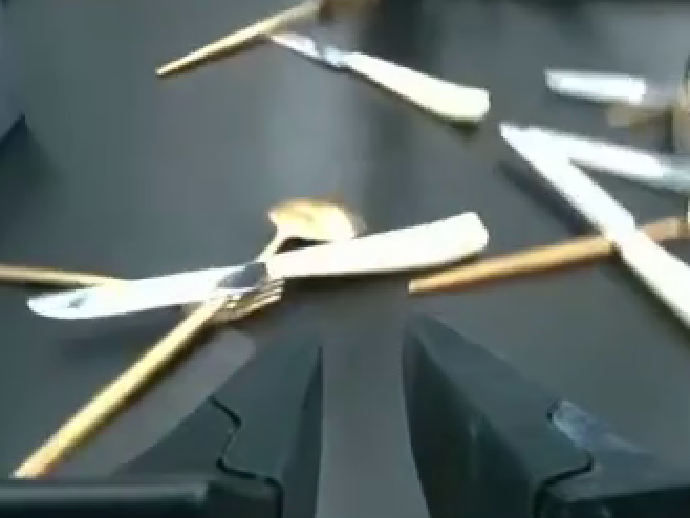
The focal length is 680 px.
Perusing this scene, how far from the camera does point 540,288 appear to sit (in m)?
0.34

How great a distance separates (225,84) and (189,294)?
0.22 metres

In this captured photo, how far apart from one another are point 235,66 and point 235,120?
7.6 cm

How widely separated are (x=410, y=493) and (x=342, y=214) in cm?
15.2

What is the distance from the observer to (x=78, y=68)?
1.619 feet

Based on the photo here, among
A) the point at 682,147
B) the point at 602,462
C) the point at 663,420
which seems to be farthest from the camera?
the point at 682,147

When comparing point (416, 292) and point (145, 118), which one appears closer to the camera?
point (416, 292)

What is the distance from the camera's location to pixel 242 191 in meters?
0.39

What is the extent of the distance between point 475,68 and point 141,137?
247 millimetres

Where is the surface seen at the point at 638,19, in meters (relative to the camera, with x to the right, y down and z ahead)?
(0.244, -0.200, 0.572)

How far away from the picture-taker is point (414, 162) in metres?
0.41

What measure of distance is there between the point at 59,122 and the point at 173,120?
0.248 feet

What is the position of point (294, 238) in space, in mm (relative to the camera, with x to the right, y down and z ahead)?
(-26, -11, 343)

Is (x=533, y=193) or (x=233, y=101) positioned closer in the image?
(x=533, y=193)

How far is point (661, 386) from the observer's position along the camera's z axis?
0.977 feet

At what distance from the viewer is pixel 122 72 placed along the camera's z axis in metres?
0.49

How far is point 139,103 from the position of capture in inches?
18.00

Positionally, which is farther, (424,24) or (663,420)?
(424,24)

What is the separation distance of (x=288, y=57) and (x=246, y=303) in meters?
0.26

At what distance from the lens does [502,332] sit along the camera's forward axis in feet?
1.04

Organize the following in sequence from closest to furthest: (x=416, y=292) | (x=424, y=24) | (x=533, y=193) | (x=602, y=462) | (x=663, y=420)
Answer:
(x=602, y=462) → (x=663, y=420) → (x=416, y=292) → (x=533, y=193) → (x=424, y=24)

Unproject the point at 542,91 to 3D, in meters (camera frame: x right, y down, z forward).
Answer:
(0.137, -0.118, 0.480)

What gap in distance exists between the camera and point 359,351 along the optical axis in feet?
1.00
